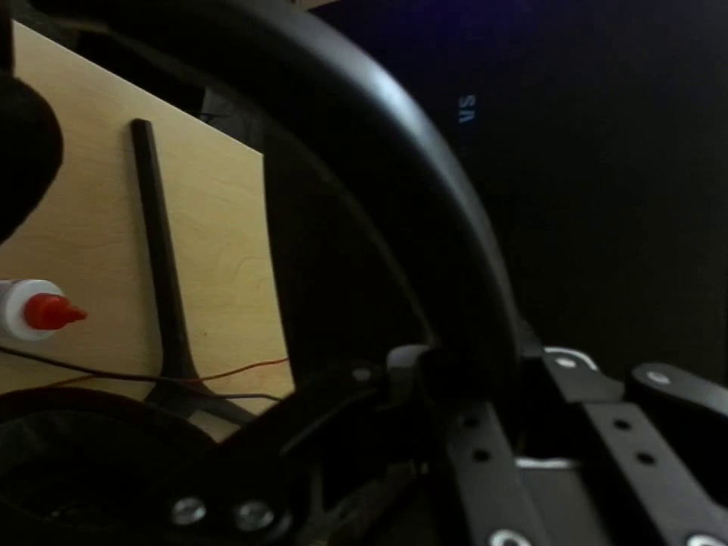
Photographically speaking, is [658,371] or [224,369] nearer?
[658,371]

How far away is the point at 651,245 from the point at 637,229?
0.53 inches

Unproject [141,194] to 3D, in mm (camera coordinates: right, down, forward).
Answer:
(-217, -77, 549)

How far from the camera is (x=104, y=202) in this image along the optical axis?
1.694ft

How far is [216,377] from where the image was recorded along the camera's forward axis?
635 millimetres

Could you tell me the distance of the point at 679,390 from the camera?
113 mm

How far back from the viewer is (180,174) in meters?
0.594

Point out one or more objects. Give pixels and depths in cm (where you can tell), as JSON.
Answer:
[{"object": "desktop", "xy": [618, 212], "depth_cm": 37.2}, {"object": "headband", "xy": [398, 174]}]

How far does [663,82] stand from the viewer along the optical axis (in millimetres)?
353

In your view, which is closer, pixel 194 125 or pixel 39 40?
pixel 39 40

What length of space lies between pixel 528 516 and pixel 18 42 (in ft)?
1.727

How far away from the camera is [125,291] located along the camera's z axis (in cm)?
53.4

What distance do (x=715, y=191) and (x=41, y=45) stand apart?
1.705 feet

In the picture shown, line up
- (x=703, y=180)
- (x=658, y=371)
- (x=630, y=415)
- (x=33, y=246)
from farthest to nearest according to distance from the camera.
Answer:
(x=33, y=246) > (x=703, y=180) > (x=658, y=371) > (x=630, y=415)

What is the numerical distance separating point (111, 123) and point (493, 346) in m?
0.508

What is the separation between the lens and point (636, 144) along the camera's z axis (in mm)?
363

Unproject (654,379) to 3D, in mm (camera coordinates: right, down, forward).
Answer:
(62, 23, 117)

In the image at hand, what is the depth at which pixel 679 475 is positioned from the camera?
82 mm
